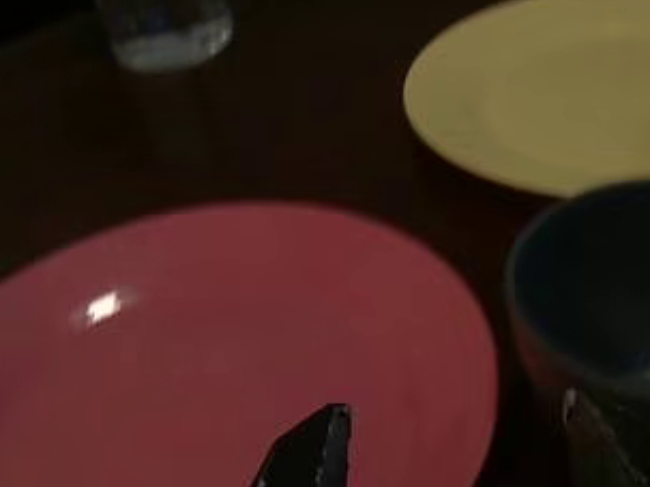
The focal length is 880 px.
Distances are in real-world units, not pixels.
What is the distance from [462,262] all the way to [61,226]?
183 millimetres

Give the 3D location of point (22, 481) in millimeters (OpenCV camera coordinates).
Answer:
(-94, 75, 274)

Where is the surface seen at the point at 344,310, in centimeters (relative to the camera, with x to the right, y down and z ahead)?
(0.8, 2.4, 30.8)

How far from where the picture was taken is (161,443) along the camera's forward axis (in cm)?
27.9

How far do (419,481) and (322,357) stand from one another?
0.070 m

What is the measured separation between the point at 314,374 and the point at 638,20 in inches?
11.29

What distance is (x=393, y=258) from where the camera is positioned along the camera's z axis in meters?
0.311

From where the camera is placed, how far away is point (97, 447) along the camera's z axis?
11.10 inches

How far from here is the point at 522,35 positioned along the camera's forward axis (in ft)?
1.503

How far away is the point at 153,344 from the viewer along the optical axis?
31.6 cm

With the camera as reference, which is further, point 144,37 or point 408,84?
point 144,37

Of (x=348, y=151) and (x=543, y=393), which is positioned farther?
(x=348, y=151)

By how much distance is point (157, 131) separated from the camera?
0.451 m

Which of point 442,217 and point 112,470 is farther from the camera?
point 442,217

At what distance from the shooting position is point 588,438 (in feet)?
0.321

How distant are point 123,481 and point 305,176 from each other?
17.2 cm

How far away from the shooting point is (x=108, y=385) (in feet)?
0.995

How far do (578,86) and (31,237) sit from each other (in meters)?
0.266

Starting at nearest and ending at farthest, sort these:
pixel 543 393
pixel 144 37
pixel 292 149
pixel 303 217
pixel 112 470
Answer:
pixel 543 393 < pixel 112 470 < pixel 303 217 < pixel 292 149 < pixel 144 37

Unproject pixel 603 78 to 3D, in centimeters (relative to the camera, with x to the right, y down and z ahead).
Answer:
(13.9, -8.2, 42.5)

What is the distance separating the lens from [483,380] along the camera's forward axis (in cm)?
25.6

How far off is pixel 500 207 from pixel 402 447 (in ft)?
0.442

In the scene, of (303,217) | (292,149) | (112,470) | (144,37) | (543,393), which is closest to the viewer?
(543,393)
